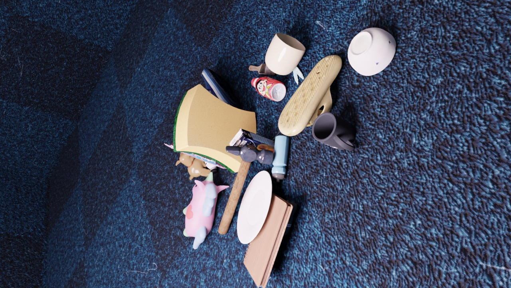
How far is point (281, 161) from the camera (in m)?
0.996
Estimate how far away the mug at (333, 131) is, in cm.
86.0
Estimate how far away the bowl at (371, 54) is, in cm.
87.0
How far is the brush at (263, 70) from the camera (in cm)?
122.1
